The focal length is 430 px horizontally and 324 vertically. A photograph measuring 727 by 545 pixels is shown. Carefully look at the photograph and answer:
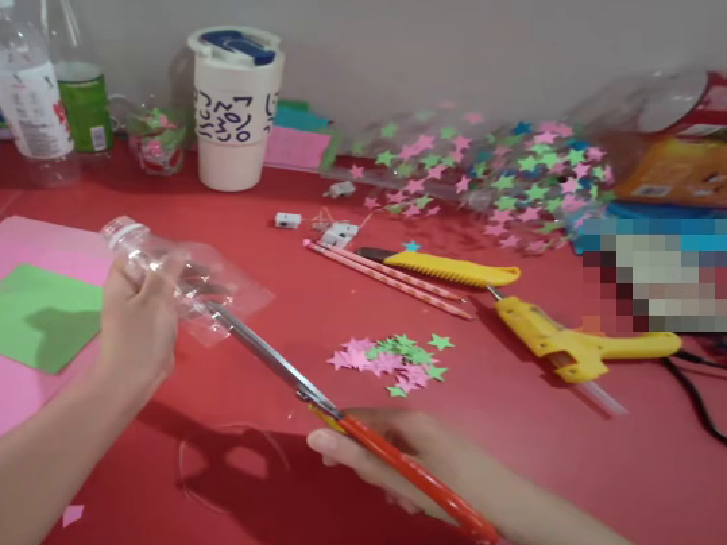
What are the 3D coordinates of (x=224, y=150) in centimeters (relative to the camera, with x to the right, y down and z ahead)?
(-14.6, -17.1, 46.5)

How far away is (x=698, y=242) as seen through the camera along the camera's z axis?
23.34 inches

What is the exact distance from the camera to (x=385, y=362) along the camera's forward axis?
369 millimetres

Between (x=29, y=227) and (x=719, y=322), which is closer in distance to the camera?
(x=29, y=227)

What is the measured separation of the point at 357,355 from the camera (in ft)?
1.198

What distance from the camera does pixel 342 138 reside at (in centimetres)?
58.5

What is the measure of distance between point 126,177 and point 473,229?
0.403 meters

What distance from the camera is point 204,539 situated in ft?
0.720

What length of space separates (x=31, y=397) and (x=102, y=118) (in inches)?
16.03

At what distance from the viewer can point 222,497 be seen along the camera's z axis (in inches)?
9.42

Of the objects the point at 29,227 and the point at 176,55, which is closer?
the point at 29,227

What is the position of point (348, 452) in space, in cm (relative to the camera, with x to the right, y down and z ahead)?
(-0.5, 11.5, 20.4)

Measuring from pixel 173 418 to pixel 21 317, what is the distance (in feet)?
0.607

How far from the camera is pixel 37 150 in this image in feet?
1.307

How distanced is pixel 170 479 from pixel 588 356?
34.4 centimetres

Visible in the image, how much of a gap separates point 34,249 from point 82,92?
0.219m

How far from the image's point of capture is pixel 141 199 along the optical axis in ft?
1.529

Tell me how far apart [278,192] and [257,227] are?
0.086m

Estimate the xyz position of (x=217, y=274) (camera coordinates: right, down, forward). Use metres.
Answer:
(-0.098, 0.000, 0.290)

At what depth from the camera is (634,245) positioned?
57.3 centimetres
